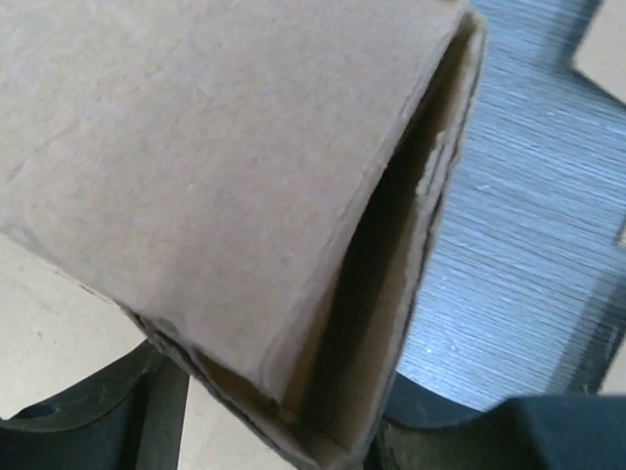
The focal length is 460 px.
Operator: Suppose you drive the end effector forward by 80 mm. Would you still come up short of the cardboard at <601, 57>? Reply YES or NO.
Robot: YES
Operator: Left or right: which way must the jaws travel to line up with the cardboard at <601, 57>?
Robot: Right
